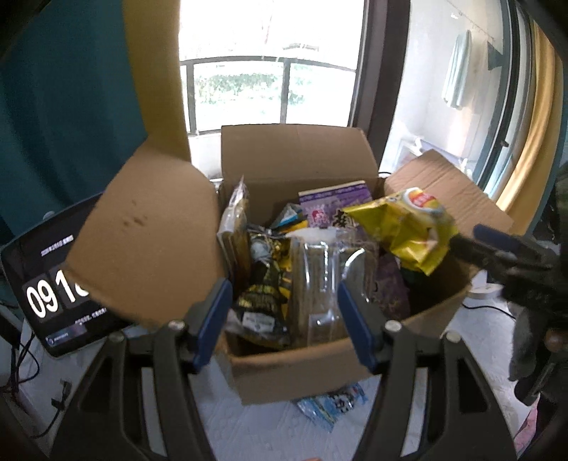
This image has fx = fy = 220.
depth of the spot at pixel x=113, y=282
I need it in centimetres. 9
Is the gap between the camera and the spot at pixel x=136, y=209 smaller than 5.9 cm? No
how far between the spot at pixel x=136, y=209 and the spot at pixel x=258, y=242
I need it in centimetres. 13
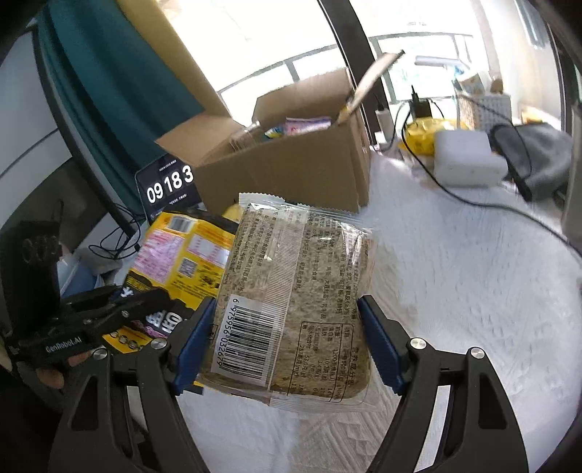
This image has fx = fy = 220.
depth of the spot at pixel x=288, y=140
I need it in centimetres. 26
Is the gap between the camera and the spot at pixel x=373, y=126 smaller than 60 cm? Yes
how far between the spot at pixel x=316, y=369 and the spot at pixel x=373, y=126
I need it in centimetres. 51
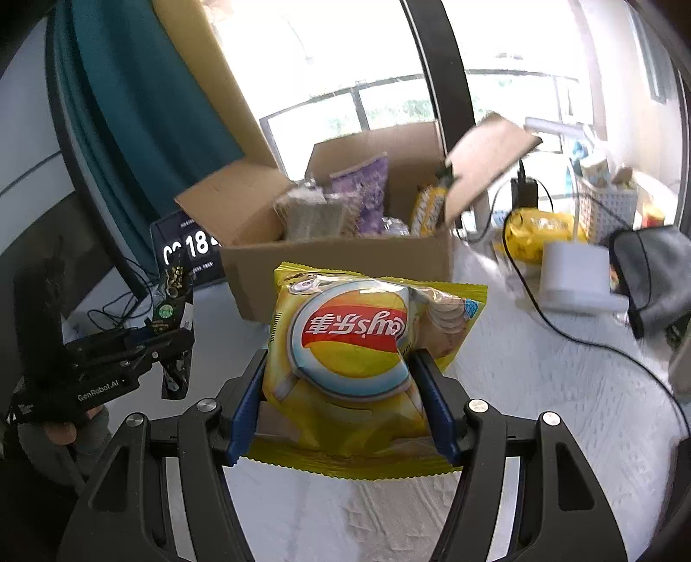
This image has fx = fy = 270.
depth of the spot at pixel x=369, y=267
I need it in centimetres. 24
Is the gap between the camera and the spot at pixel x=306, y=86 smaller than 70 cm? No
how far between the spot at pixel x=369, y=267 and the spot at pixel x=485, y=319
I need it in centimetres. 15
